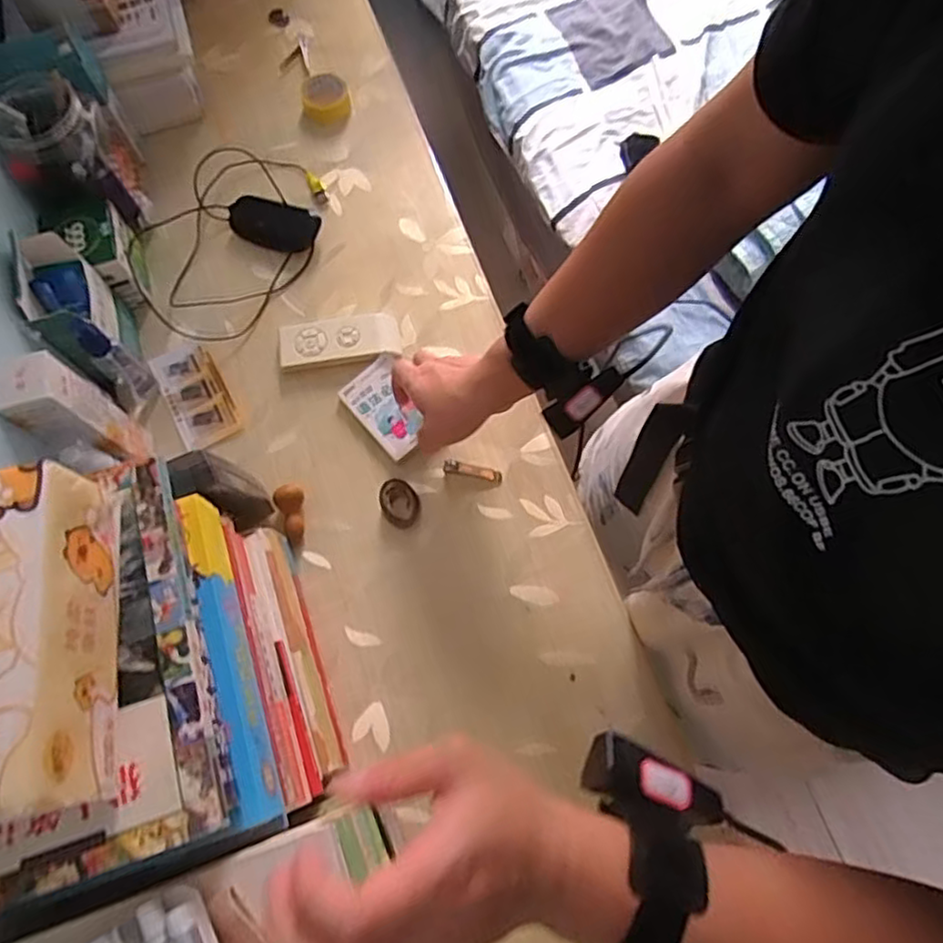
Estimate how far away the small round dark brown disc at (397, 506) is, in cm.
64.8
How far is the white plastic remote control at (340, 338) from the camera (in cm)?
71.3
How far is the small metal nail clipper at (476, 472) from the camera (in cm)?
66.3
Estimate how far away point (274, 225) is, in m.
0.75
